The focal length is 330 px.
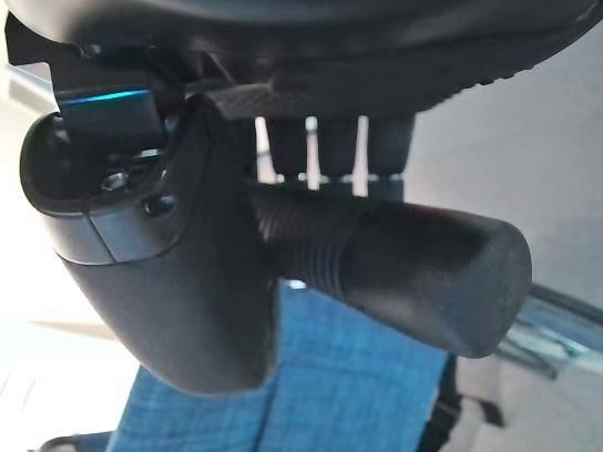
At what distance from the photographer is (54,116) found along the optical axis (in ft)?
0.209

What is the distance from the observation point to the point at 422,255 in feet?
0.248

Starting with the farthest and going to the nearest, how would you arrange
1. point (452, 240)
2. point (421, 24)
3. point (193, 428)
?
1. point (193, 428)
2. point (452, 240)
3. point (421, 24)

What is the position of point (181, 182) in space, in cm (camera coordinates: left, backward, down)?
(2.0, -5.5, -0.7)

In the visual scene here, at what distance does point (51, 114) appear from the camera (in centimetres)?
6.5

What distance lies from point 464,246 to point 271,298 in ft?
0.154

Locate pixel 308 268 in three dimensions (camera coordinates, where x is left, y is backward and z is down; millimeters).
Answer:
(-2, -92, 12)

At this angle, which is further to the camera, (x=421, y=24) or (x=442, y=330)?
(x=442, y=330)

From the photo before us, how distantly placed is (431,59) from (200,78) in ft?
0.144

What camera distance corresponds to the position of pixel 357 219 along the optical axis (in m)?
0.086

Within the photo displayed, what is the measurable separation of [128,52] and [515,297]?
0.331ft

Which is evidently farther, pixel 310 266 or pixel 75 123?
pixel 310 266

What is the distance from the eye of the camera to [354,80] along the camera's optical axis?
66 millimetres

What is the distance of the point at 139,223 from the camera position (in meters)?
0.053

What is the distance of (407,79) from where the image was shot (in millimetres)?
67

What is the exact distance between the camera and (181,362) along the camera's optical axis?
75 millimetres

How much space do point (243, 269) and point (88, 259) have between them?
1.12 inches

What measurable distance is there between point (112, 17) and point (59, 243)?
3.9 centimetres

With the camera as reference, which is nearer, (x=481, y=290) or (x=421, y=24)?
(x=421, y=24)

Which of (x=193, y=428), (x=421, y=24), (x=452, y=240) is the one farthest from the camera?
(x=193, y=428)

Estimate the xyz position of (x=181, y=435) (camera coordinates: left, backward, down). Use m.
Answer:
(0.061, -0.168, 0.106)

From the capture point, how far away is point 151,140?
0.061 metres

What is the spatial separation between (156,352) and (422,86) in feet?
0.266
